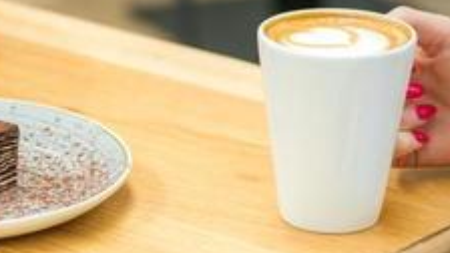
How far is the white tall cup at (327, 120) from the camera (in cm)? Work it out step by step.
Edge pixels: (336, 7), (336, 234)
Real size: about 15.4 cm
Size in the image = 234 - 7 = 227 px
Focal length: about 1870 px
Distance = focal length * real size / size in the image = 1870 * 15.4 / 227 = 126.9 cm
